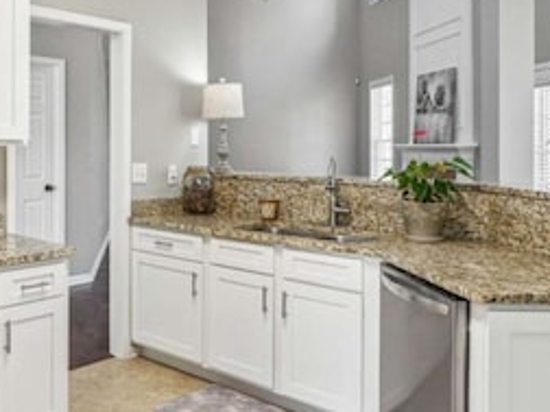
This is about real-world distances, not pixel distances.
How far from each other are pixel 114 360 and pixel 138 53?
1951 mm

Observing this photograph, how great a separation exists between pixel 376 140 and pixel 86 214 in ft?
13.5

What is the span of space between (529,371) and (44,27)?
4.33 meters

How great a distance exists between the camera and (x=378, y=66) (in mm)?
8104

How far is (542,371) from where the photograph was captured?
88.6 inches

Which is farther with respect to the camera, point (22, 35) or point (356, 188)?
point (356, 188)

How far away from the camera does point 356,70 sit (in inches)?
340

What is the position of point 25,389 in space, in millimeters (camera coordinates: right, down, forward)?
(-1028, 759, 2419)

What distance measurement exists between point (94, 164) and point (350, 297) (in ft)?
11.4

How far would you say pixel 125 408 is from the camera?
314 cm

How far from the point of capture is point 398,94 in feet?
25.0

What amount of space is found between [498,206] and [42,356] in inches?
83.5

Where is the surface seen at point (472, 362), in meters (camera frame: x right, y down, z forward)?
(0.59, 0.50, 2.28)

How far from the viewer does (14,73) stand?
2.56m

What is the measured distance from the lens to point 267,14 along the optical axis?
7657 millimetres

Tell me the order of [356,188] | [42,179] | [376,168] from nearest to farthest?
[356,188] → [42,179] → [376,168]

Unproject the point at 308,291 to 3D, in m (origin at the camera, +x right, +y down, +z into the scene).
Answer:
(0.12, 0.39, 3.11)

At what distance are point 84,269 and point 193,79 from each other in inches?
95.2

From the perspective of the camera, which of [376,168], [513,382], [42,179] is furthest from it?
[376,168]

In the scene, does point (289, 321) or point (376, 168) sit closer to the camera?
point (289, 321)

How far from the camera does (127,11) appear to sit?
3678 millimetres

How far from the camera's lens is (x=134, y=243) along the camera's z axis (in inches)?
148

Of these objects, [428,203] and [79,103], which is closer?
[428,203]
